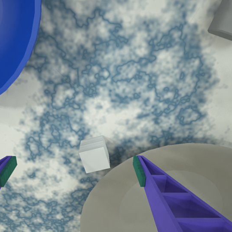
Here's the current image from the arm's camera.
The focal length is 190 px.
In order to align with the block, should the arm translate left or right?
right
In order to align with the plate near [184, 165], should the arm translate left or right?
right
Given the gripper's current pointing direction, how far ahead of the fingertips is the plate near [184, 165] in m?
0.059 metres
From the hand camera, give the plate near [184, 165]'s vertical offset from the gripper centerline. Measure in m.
down 0.045 metres
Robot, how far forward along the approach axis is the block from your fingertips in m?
0.047 metres
